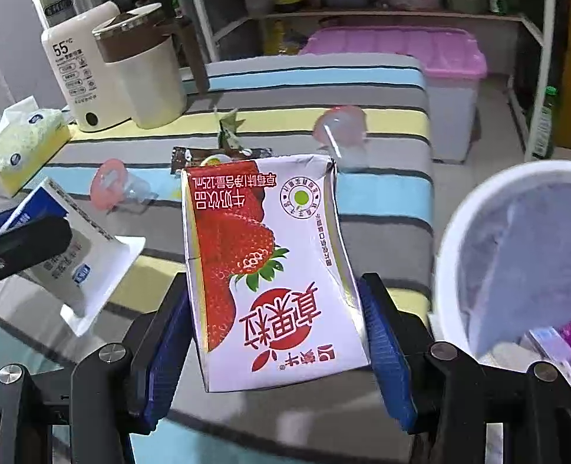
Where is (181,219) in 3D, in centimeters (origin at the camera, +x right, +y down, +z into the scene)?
(-8.2, -0.9, 27.8)

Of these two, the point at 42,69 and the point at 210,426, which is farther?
the point at 42,69

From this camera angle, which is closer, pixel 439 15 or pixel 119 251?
pixel 119 251

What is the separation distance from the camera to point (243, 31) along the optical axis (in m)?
1.200

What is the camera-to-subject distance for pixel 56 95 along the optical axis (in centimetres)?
122.0

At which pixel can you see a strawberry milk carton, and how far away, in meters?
[270, 267], 0.108 meters

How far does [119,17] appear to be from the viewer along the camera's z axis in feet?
1.065

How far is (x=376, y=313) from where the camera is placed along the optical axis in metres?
0.097

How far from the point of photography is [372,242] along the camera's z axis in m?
0.230

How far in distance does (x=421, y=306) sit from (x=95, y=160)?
37.3 cm

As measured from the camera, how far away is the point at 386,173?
272 mm

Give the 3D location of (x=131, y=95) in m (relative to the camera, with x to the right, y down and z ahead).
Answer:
(-0.177, -0.153, 0.367)

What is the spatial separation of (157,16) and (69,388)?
380mm

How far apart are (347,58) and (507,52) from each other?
1.089m

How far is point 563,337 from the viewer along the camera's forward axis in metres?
0.262

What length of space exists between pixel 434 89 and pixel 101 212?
2.712ft

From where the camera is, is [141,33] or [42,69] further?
[42,69]

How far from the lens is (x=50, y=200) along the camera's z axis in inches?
5.63
